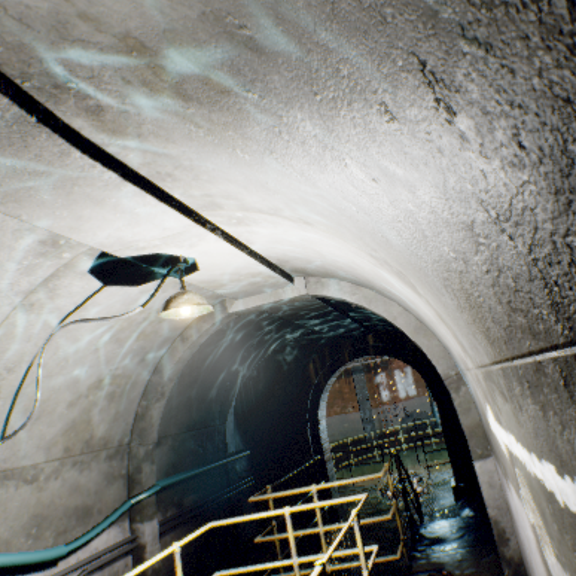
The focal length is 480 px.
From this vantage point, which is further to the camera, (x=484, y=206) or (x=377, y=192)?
(x=377, y=192)

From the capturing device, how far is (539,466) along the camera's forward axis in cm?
175

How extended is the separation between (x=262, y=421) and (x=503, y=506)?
779 centimetres

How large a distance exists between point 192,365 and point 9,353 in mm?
3167

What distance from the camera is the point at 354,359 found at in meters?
12.9

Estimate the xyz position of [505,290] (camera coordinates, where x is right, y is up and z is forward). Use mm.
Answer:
(567, -8, 1170)

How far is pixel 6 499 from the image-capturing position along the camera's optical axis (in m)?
4.82

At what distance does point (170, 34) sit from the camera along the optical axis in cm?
162

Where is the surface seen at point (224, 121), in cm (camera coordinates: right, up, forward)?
(-27, 73, 215)

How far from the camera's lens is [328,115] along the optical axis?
4.66ft

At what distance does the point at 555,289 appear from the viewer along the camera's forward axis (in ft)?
2.83

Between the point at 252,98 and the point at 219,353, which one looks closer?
the point at 252,98

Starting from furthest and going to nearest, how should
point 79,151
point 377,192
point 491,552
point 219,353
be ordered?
point 219,353 > point 491,552 > point 79,151 > point 377,192

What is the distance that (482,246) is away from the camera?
3.72 feet

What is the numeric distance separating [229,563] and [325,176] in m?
8.05

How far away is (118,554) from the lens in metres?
5.84

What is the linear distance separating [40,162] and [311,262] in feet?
9.84

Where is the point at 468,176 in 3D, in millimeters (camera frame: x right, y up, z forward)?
(372, 229, 934)

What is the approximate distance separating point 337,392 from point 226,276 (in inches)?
883

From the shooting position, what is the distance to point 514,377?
1578 millimetres

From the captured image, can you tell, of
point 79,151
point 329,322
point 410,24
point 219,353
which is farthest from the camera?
point 329,322

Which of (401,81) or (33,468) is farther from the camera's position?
(33,468)

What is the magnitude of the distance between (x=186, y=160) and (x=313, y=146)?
4.24ft
